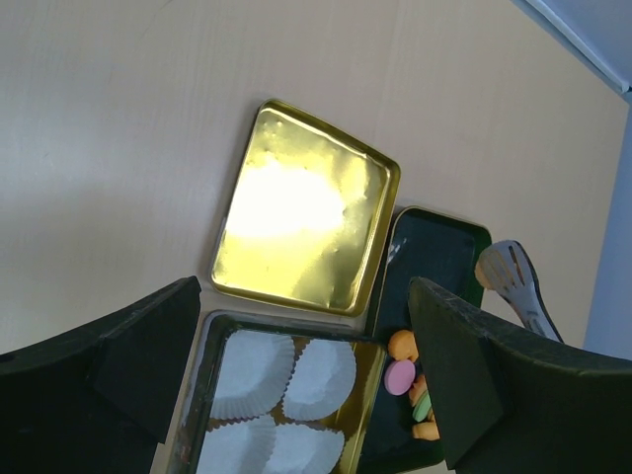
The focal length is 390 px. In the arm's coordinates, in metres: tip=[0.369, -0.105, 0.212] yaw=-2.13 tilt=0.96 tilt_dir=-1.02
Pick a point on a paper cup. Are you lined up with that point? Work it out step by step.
Paper cup: pixel (323, 379)
Spot straight below the gripper: (183, 248)
Gap right in the picture ≈ 0.132 m
Gap up in the picture ≈ -0.140 m
Picture right, in the arm's axes = (cos(yaw), sin(yaw)) = (cos(-2.13), sin(-2.13)) = (-0.531, -0.848)
Picture up, in the arm's axes = (-sin(yaw), cos(yaw)) = (0.848, -0.531)
Move = gap right * picture right + gap up * picture up = 0.132 * (-0.531, -0.848) + (-0.140) * (0.848, -0.531) = (-0.189, -0.038) m
Target = tip + move = (0.369, -0.105) + (-0.189, -0.038) = (0.180, -0.143) m
Length of the move = sqrt((-0.189)^2 + (-0.038)^2) = 0.193 m
Lined up (within 0.02 m)? 0.193 >= 0.02, so no
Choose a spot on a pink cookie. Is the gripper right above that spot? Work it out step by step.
Pink cookie: pixel (400, 372)
Spot straight below the gripper: (183, 248)
Gap right in the picture ≈ 0.243 m
Gap up in the picture ≈ -0.160 m
Picture right, in the arm's axes = (cos(yaw), sin(yaw)) = (cos(-2.13), sin(-2.13)) = (-0.531, -0.848)
Picture up, in the arm's axes = (-sin(yaw), cos(yaw)) = (0.848, -0.531)
Move = gap right * picture right + gap up * picture up = 0.243 * (-0.531, -0.848) + (-0.160) * (0.848, -0.531) = (-0.265, -0.121) m
Target = tip + move = (0.369, -0.105) + (-0.265, -0.121) = (0.104, -0.226) m
Length of the move = sqrt((-0.265)^2 + (-0.121)^2) = 0.291 m
Lined up (within 0.02 m)? 0.291 >= 0.02, so no
